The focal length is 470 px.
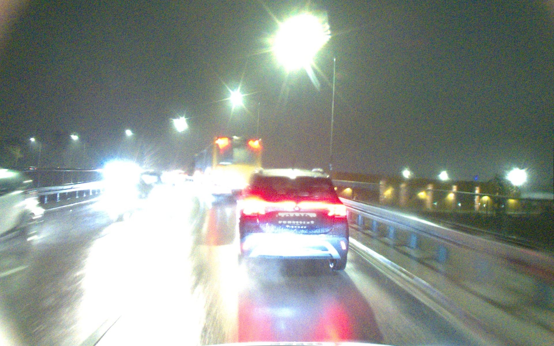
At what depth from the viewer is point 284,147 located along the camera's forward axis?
637cm

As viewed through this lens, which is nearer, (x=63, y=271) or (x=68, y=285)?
(x=68, y=285)

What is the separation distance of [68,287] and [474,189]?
10140mm

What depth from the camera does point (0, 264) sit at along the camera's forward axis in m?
7.30

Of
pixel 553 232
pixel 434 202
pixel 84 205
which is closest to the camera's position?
pixel 553 232

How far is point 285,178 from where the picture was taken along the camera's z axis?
6.34 m

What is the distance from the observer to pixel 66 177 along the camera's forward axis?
3008 cm

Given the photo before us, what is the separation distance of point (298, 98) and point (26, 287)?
168 inches

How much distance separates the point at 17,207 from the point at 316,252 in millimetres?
6358

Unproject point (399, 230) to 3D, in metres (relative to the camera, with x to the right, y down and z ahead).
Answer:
(2.59, 1.26, 10.19)

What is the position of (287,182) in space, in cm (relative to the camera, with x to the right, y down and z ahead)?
(9, 17, 639)

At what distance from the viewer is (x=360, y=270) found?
679 cm

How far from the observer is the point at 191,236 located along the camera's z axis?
1088 cm

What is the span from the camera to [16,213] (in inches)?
356

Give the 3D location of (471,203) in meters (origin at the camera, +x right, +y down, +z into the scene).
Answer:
(5.04, 0.84, 12.33)

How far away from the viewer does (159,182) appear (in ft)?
56.5

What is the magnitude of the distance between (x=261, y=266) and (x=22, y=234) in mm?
6009

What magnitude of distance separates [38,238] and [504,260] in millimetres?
8951

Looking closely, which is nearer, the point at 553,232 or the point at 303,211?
the point at 303,211

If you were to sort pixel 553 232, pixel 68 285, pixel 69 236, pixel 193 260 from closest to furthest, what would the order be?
pixel 68 285 < pixel 193 260 < pixel 553 232 < pixel 69 236

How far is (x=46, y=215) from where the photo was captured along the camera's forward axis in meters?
10.2

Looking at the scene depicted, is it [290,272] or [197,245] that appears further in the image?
[197,245]

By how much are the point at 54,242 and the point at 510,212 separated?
9.92 metres
